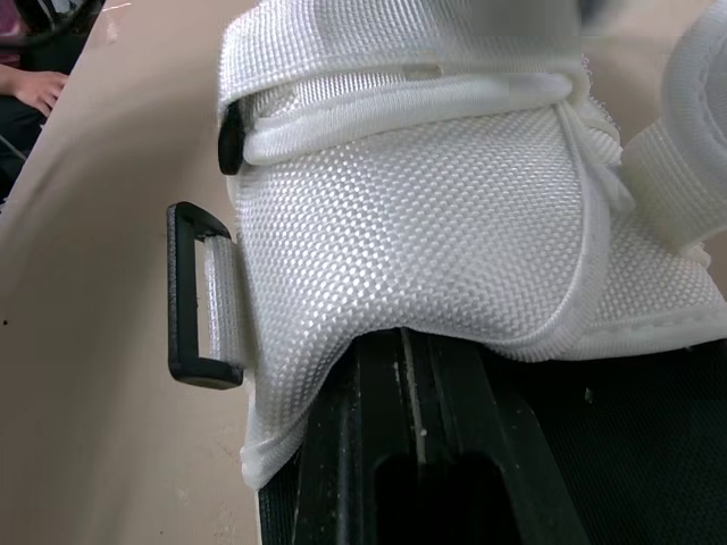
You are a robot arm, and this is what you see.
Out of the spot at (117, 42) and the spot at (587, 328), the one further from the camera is the spot at (117, 42).
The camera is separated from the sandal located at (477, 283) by 6.4 cm.
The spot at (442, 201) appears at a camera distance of 7.1 cm.
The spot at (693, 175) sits 7.4 cm from the camera.
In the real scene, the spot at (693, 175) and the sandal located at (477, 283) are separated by 4.4 cm, point to point.
